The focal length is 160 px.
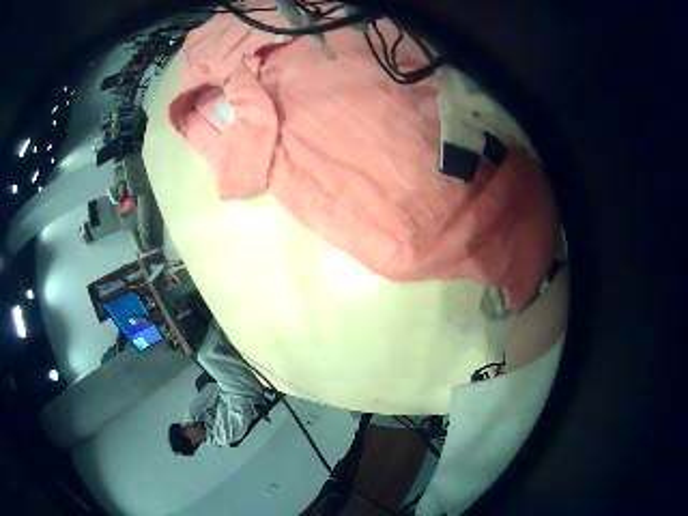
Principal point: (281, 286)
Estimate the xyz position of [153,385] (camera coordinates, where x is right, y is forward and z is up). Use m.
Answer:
(-1.710, 1.562, -1.345)

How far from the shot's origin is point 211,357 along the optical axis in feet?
3.195

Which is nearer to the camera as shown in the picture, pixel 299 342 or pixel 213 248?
pixel 299 342

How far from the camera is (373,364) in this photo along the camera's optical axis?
13.2 cm

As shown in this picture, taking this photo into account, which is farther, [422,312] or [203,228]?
[203,228]

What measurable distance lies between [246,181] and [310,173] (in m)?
0.058

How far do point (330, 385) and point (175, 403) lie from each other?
2287 mm

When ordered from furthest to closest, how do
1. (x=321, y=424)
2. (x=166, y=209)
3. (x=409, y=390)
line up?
(x=321, y=424)
(x=166, y=209)
(x=409, y=390)

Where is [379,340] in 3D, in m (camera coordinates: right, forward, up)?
(0.083, 0.119, -0.046)

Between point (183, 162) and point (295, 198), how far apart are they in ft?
0.702

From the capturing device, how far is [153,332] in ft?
4.867

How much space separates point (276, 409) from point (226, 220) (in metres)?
2.165

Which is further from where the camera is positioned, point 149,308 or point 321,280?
point 149,308

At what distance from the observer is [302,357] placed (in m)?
0.200

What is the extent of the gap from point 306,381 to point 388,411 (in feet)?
0.410

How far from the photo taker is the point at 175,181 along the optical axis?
0.217 metres

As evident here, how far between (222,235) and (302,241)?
11.5 cm

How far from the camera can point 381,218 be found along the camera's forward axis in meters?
0.079

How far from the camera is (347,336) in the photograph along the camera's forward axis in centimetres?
13.9

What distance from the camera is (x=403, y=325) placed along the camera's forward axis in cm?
10.1

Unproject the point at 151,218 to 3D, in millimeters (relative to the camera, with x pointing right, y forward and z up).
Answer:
(-2467, 2391, 1299)

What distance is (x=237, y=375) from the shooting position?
1.016 metres

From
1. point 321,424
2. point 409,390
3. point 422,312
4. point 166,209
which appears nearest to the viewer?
point 422,312
